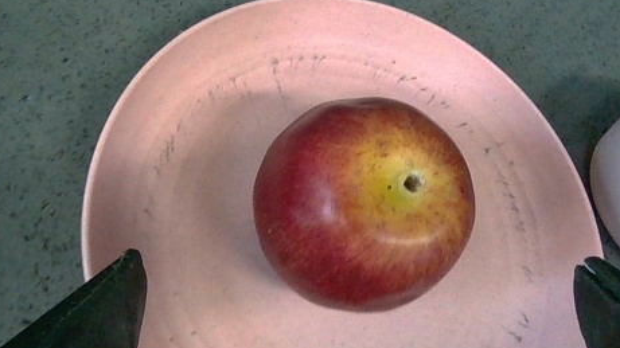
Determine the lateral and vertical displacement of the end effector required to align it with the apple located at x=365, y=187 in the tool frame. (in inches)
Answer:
The sideways and vertical offset from the gripper's axis to the apple located at x=365, y=187 is 0.4 in right and 0.9 in down.
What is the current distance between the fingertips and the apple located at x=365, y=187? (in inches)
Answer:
The apple located at x=365, y=187 is located 2.8 in from the end effector's fingertips.
